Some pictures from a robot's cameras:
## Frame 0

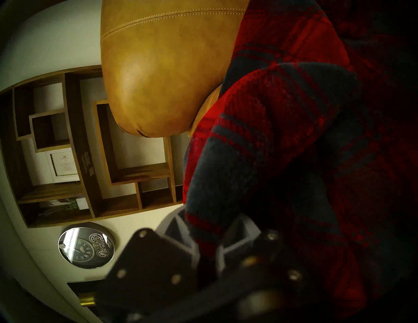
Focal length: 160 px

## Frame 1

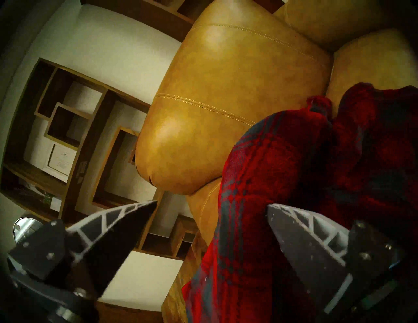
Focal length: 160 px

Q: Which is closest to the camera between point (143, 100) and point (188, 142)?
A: point (188, 142)
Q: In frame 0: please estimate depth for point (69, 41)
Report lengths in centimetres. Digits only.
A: 91.1
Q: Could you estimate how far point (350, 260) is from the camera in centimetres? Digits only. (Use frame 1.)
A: 4.4
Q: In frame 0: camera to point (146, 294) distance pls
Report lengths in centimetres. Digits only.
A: 4.6
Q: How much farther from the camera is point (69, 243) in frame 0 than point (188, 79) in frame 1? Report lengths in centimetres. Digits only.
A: 83.8
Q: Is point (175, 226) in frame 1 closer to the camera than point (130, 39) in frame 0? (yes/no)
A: No
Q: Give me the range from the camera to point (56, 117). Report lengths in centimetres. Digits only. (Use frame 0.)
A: 105.4
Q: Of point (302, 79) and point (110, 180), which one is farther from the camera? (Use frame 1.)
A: point (110, 180)
